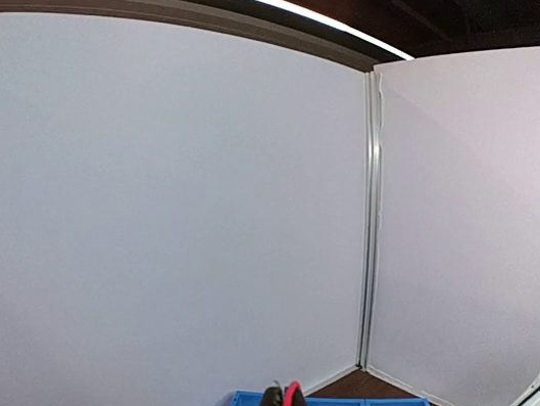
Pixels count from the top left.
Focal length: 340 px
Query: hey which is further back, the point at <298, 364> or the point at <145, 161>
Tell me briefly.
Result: That's the point at <298, 364>.
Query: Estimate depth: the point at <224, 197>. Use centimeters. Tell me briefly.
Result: Somewhere near 73.4 cm.
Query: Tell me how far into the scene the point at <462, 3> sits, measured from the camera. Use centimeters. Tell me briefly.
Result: The point at <462, 3> sits about 253.0 cm away.
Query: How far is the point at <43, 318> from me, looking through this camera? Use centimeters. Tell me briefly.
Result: Maybe 51.2 cm.
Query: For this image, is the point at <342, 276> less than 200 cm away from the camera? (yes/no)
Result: Yes.
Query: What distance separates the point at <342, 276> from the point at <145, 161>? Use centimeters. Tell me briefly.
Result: Close to 64.3 cm.
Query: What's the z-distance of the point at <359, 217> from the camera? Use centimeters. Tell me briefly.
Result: The point at <359, 217> sits about 100.7 cm away.
